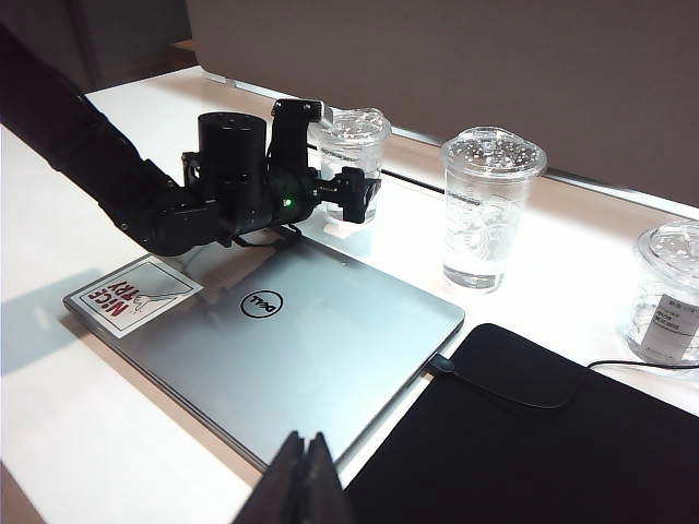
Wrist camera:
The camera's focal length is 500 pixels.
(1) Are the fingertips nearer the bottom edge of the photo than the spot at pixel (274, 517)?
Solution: no
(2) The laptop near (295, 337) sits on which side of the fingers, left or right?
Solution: left
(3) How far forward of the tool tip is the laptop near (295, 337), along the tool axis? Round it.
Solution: approx. 28 cm
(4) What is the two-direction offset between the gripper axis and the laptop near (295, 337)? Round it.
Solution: 5 cm left, 21 cm down
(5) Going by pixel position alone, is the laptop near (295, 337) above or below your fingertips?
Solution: above
